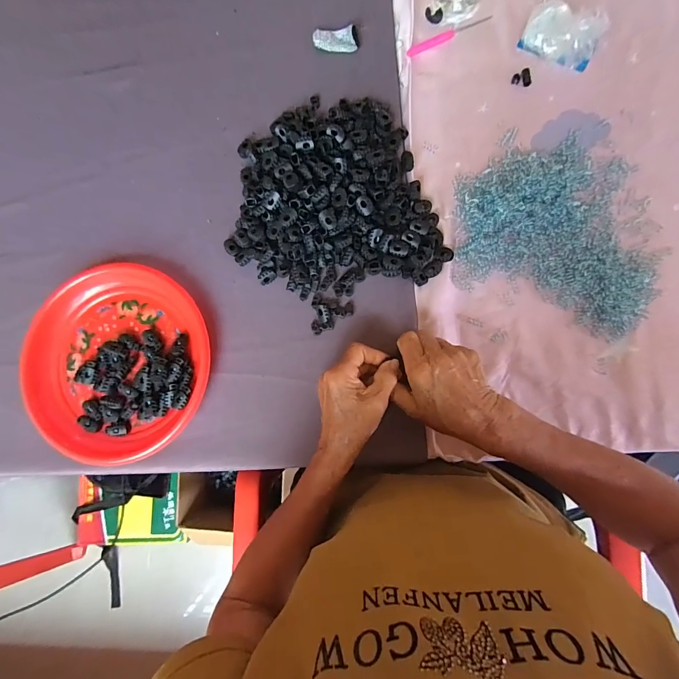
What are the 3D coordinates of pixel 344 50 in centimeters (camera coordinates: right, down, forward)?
(0.6, -36.5, 45.5)

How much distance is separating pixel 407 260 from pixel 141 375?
13.14 inches

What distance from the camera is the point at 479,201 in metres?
0.403

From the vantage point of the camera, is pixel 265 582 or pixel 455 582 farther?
pixel 265 582

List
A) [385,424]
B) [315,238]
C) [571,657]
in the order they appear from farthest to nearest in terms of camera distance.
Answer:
[385,424], [315,238], [571,657]

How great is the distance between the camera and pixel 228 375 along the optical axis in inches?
16.20

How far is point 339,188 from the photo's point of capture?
0.397 m

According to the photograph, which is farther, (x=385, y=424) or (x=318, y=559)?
(x=385, y=424)

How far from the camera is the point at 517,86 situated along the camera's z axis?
0.434 m

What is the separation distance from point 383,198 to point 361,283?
0.098 m

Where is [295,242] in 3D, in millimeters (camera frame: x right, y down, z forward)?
(-49, -107, 396)

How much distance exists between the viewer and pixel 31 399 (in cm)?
42.1

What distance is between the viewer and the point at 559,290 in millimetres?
396

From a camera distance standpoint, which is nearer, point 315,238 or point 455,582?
point 455,582

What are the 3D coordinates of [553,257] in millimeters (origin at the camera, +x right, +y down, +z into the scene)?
(238, -91, 398)

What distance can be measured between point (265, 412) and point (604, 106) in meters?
0.536

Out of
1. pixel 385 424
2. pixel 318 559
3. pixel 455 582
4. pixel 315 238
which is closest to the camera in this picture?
pixel 455 582

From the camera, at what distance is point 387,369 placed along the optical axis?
0.350m

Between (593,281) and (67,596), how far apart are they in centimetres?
140.0

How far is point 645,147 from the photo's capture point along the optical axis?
412 millimetres

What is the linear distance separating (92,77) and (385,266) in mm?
468

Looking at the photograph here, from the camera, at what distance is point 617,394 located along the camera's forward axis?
38.3 centimetres

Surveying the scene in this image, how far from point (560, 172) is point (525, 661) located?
437mm
